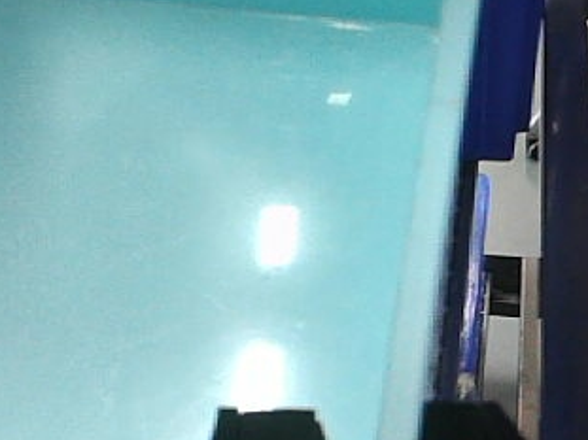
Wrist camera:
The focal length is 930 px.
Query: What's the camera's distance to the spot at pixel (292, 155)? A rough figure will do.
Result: ~22 cm
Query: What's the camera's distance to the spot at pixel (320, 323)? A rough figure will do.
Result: ~21 cm
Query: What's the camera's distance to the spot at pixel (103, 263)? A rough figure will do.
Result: ~21 cm
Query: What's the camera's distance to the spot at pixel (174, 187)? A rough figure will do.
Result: ~22 cm
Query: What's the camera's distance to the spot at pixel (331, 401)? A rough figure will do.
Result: ~21 cm
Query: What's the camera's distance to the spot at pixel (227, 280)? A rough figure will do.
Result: ~21 cm
